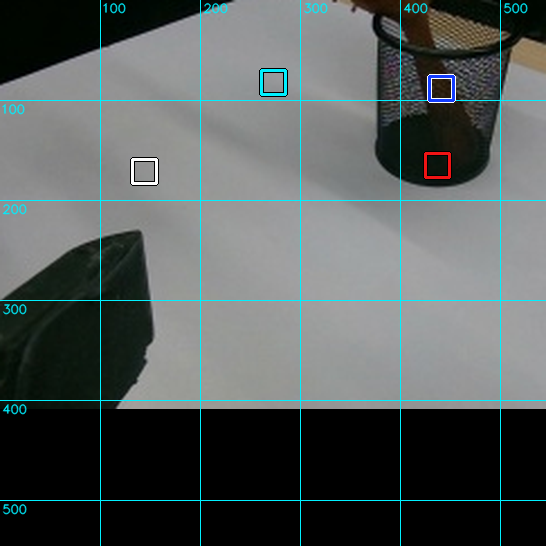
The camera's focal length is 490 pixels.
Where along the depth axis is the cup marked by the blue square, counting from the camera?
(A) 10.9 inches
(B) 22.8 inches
A
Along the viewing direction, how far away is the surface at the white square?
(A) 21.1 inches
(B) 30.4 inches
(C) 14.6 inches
C
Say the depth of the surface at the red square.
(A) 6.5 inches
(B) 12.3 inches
B
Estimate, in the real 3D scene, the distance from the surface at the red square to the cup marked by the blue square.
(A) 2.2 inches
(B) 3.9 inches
A
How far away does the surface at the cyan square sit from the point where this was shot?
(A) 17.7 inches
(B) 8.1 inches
A
